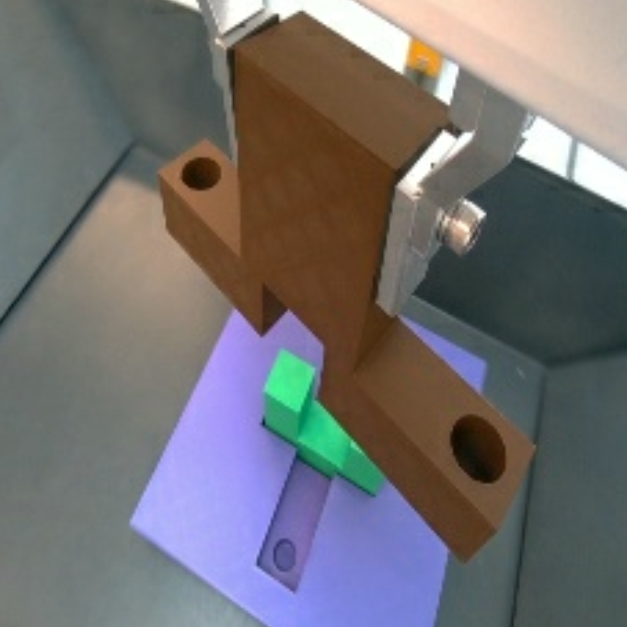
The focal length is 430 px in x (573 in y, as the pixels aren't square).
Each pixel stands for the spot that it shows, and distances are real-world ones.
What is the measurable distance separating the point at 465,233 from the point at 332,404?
0.087 metres

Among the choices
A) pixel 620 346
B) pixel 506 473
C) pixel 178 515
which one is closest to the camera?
pixel 506 473

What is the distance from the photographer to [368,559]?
332 millimetres

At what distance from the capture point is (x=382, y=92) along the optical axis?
0.118 m

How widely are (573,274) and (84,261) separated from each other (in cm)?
50.3

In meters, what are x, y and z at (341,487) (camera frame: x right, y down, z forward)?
(0.022, 0.105, 0.351)

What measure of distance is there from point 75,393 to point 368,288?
1.271 ft

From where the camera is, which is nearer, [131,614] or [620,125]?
[620,125]

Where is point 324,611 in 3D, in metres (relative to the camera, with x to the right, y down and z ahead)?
(0.008, 0.163, 0.316)

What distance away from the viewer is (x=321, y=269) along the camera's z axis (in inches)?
5.56

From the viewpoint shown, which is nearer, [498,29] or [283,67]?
[498,29]

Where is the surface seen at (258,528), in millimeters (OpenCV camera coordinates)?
(-43, 125, 334)

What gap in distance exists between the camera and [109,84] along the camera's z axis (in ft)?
1.716

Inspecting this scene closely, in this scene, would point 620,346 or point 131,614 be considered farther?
point 620,346

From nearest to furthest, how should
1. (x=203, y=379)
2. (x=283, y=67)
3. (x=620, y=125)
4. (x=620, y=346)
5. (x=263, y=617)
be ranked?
1. (x=620, y=125)
2. (x=283, y=67)
3. (x=263, y=617)
4. (x=203, y=379)
5. (x=620, y=346)

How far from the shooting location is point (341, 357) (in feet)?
0.517

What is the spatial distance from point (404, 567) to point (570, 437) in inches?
7.70

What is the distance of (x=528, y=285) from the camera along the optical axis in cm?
42.8

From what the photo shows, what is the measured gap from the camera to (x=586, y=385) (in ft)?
1.387

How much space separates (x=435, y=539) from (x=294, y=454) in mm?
121

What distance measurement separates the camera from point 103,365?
0.430 metres

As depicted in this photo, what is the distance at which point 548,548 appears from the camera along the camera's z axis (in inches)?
14.81

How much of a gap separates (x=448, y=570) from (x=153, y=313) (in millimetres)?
344
